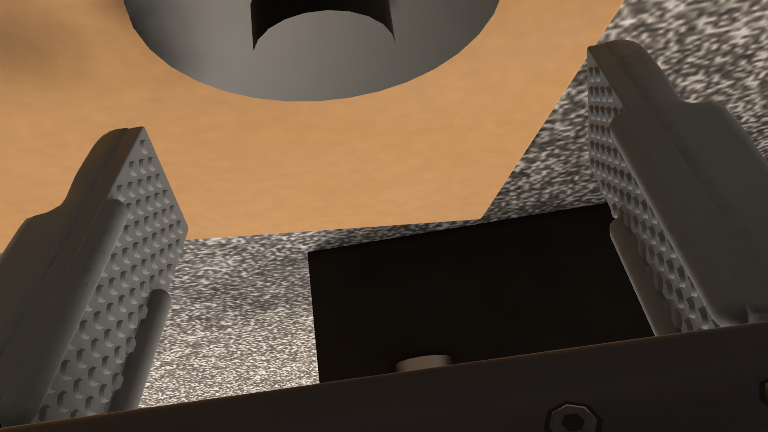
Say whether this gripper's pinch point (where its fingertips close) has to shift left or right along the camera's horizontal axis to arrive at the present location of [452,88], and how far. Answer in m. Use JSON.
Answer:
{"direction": "right", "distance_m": 0.021}

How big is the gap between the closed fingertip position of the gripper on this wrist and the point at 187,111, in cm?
6.1

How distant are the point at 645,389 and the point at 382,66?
90 mm

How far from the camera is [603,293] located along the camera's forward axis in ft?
2.061

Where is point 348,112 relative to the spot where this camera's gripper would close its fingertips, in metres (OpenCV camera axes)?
(-0.007, -0.013, 0.046)

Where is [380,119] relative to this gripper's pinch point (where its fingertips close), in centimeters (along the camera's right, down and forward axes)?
(0.2, -1.2, 5.1)

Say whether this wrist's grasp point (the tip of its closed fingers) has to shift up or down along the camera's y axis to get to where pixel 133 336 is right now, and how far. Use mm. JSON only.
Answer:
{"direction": "down", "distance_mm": 37}

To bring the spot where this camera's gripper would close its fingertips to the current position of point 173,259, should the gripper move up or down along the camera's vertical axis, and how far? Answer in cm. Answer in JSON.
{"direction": "down", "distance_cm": 2.5}

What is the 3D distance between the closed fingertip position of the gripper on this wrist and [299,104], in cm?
4.6

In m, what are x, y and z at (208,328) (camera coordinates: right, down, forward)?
(-0.220, 0.141, 0.893)

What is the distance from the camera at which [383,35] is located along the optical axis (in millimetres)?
128

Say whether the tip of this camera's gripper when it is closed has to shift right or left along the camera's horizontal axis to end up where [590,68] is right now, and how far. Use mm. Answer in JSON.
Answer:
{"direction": "right", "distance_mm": 43}

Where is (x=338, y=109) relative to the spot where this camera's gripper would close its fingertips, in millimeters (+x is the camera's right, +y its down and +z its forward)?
(-10, -14, 43)

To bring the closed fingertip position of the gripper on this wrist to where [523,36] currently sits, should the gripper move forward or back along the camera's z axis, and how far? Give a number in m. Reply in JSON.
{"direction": "forward", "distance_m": 0.023}

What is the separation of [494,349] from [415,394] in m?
0.574

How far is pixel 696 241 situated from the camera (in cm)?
9.1

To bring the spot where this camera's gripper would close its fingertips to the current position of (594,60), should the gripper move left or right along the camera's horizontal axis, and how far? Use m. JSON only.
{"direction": "right", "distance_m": 0.043}

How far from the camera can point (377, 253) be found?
66.9 centimetres

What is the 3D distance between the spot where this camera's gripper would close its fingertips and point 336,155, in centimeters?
7.0
